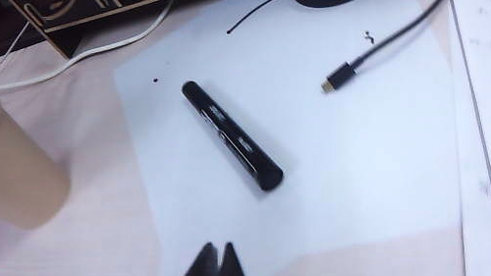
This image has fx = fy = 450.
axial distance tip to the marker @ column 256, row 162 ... 15.8 centimetres.
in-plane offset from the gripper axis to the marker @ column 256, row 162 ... Right by 0.1 centimetres and down by 12.1 centimetres.
